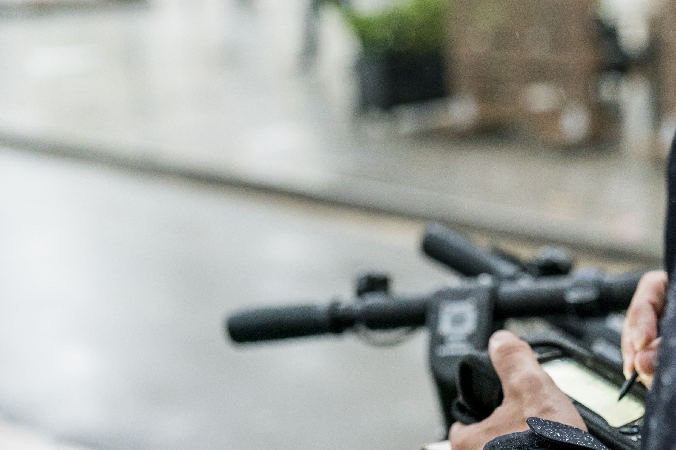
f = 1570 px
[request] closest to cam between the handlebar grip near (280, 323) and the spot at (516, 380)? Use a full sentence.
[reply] Of the handlebar grip near (280, 323) and the spot at (516, 380), the camera is closer to the spot at (516, 380).
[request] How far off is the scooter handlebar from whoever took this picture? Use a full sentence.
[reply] In camera coordinates, the scooter handlebar has a depth of 166 cm.
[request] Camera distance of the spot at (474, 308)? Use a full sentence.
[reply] The camera depth at the spot at (474, 308) is 162 cm.
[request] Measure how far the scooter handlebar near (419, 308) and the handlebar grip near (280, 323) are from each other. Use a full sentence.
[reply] The real-world distance between the scooter handlebar near (419, 308) and the handlebar grip near (280, 323) is approximately 16 cm.
